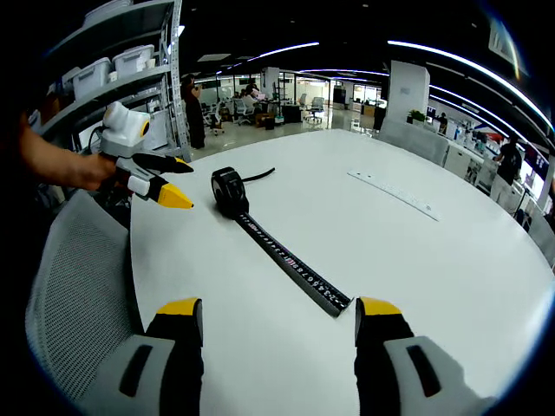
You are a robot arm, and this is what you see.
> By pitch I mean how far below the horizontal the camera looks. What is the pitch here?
approximately 36°
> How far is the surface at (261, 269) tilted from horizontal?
approximately 0°
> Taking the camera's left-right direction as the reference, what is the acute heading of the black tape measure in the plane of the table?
approximately 49°
